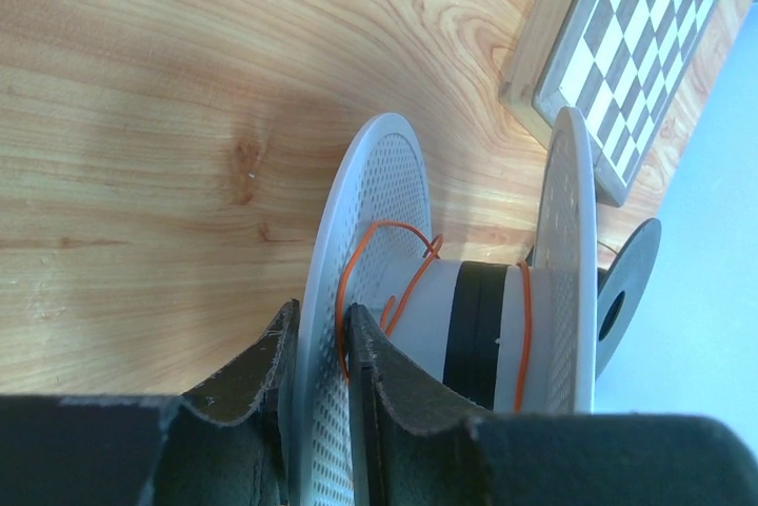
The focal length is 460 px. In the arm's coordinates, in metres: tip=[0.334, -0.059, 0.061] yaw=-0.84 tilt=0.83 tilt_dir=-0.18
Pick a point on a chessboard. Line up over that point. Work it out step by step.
Chessboard: pixel (610, 71)
Spot straight below the gripper: (234, 256)
Error right in the image ≈ 0.294 m
Error up in the image ≈ 0.071 m
Image right, in the arm's axes = (cos(yaw), sin(yaw)) = (cos(-0.84), sin(-0.84)) = (0.667, -0.745)
Image up, in the arm's axes = (-sin(yaw), cos(yaw)) = (0.745, 0.667)
Move = error right × image right + error up × image up = 0.294 × (0.667, -0.745) + 0.071 × (0.745, 0.667) = (0.249, -0.172) m
Goal = tip + move = (0.334, -0.059) + (0.249, -0.172) = (0.583, -0.231) m
Distance to move = √(0.249² + (-0.172)²) = 0.303 m
Lined up to begin with (within 0.02 m)? 0.303 ≥ 0.02, so no
